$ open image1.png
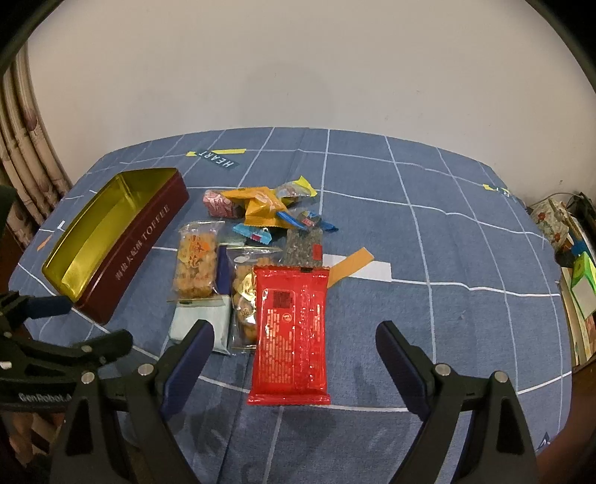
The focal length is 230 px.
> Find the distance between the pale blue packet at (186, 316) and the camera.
182 mm
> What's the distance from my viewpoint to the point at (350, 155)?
369 mm
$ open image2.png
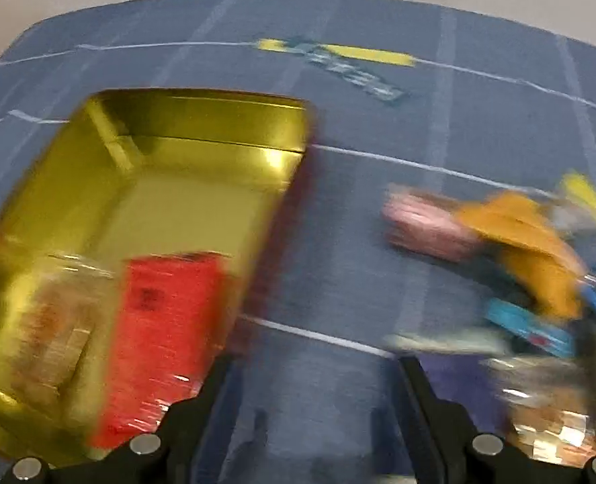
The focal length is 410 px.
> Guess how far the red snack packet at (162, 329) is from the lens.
198 mm
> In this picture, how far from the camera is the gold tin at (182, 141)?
290 mm
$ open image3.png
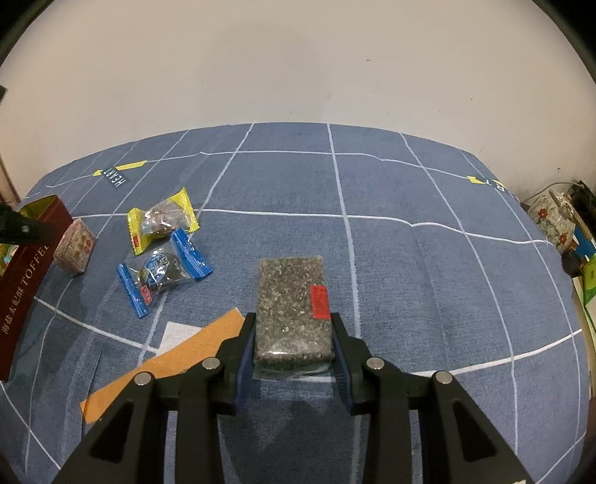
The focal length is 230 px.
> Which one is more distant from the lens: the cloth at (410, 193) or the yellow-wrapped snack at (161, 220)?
The cloth
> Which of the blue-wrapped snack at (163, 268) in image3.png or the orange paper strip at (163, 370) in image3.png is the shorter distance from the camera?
The orange paper strip
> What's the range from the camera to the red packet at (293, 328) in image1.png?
164 mm
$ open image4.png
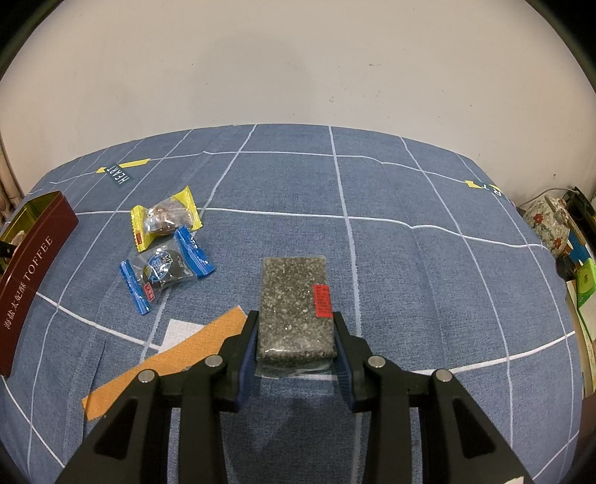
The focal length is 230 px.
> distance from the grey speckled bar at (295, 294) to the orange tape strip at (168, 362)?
84 mm
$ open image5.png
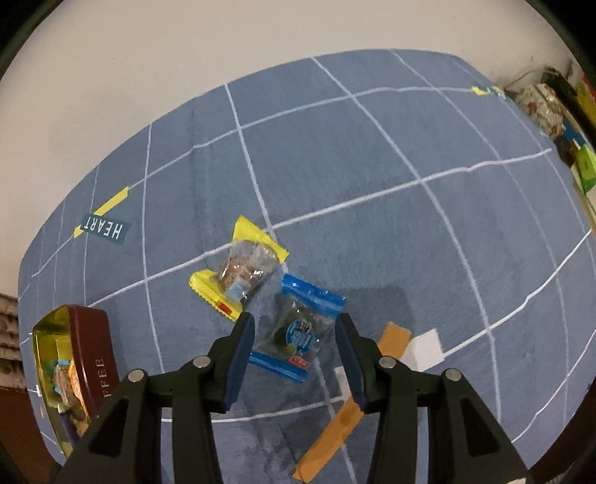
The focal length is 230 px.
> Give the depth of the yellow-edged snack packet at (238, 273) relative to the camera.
138 mm
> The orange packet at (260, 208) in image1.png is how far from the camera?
220 mm
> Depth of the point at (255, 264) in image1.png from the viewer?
205 mm
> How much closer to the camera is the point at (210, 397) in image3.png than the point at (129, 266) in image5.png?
124 mm
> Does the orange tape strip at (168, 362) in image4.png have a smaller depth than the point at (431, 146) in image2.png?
Yes
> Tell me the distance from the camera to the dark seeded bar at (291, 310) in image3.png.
103 mm
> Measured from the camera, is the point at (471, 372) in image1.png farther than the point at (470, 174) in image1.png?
No
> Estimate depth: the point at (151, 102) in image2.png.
261 mm
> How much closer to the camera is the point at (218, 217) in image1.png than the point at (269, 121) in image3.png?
78 mm
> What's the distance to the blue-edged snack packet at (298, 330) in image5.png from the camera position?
134 mm
